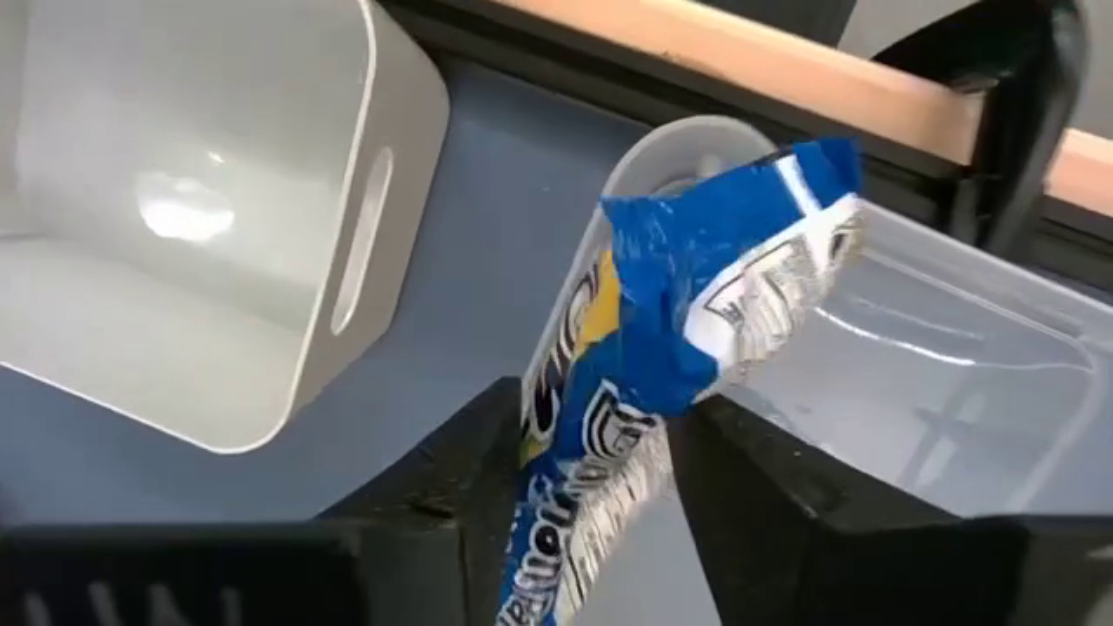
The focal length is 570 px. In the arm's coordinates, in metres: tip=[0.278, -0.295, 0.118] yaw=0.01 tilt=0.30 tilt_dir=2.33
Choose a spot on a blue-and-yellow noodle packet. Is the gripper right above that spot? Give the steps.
Blue-and-yellow noodle packet: at (670, 332)
Going straight down, the gripper lands at: (611, 408)
Gap right in the picture ≈ 0.011 m
Gap up in the picture ≈ 0.019 m
Picture right, in the arm's axes = (cos(yaw), sin(yaw)) = (cos(0.01), sin(0.01)) = (1.000, 0.010)
Picture up, in the arm's axes = (-sin(yaw), cos(yaw)) = (-0.010, 1.000)
Move = gap right × picture right + gap up × picture up = 0.011 × (1.000, 0.010) + 0.019 × (-0.010, 1.000) = (0.011, 0.019) m
New position = tip + move = (0.278, -0.295) + (0.011, 0.019) = (0.289, -0.276) m
Length of the move = √(0.011² + 0.019²) = 0.022 m
Lined up (within 0.02 m)? 0.022 ≥ 0.02, so no
